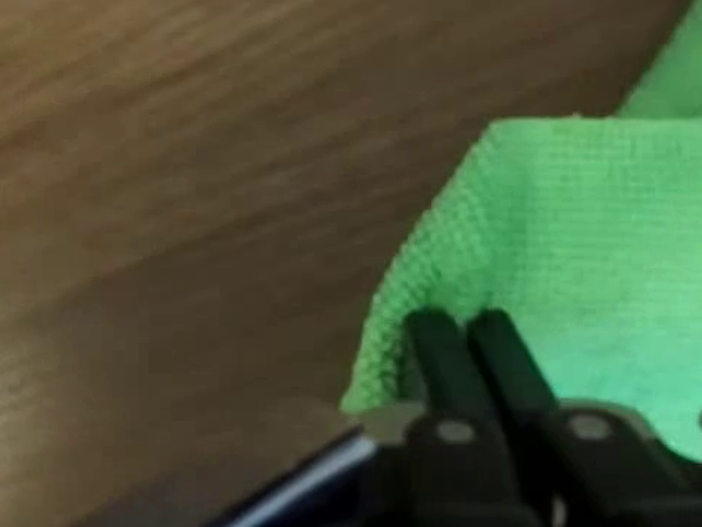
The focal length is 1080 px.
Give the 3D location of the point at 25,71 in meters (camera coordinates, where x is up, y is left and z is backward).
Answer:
(0.046, 0.078, -0.254)

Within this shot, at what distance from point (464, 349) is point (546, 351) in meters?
0.058

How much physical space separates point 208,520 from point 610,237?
0.398 ft

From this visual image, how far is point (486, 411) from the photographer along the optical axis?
0.451 ft

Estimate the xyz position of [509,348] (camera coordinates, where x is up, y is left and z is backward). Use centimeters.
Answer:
(-1.2, -2.3, -15.8)

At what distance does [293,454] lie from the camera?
120 mm

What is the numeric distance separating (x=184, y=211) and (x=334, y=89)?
0.048 meters

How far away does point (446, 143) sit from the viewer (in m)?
0.246

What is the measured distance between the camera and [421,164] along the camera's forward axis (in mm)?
249

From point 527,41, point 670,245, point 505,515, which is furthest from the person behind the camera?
point 527,41

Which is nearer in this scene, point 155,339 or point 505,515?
point 505,515

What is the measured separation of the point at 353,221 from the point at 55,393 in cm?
9.5

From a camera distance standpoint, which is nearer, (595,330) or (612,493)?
(612,493)

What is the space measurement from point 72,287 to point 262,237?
52mm

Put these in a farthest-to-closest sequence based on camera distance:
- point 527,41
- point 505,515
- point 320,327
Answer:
point 320,327 → point 527,41 → point 505,515

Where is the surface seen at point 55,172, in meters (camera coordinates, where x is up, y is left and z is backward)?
(0.022, 0.073, -0.262)

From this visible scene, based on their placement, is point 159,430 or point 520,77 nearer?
point 520,77

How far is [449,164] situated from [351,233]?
0.029 meters

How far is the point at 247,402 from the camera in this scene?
27.5 centimetres

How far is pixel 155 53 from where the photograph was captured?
9.78 inches

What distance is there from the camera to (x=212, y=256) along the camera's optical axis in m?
0.264

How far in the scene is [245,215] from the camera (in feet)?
0.849

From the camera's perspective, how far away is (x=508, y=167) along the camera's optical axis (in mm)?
204
